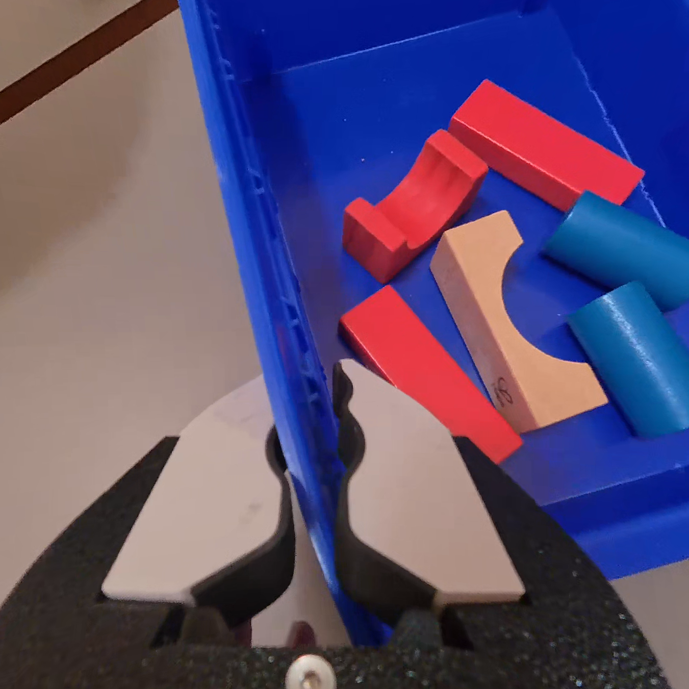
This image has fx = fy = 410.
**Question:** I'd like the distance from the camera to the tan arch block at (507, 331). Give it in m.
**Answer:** 0.173 m

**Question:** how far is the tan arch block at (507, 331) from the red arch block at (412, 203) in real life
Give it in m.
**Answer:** 0.079 m

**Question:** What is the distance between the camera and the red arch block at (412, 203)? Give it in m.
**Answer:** 0.211 m

